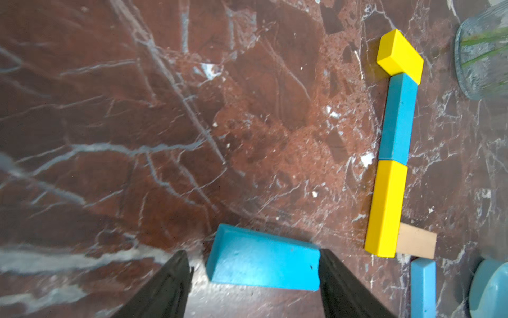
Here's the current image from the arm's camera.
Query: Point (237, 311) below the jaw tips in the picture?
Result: Yes
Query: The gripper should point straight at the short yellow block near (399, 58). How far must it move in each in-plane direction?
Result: Right: 0.154 m and up: 0.091 m
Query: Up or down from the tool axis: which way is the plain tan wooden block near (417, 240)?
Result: Down
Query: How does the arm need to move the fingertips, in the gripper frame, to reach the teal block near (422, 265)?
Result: Right: 0.210 m, down: 0.121 m and forward: 0.077 m
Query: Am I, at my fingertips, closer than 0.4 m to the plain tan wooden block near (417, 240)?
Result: Yes
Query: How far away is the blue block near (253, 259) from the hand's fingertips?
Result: 0.022 m
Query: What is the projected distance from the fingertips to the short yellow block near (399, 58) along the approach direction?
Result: 0.147 m
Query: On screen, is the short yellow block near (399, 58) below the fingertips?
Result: No
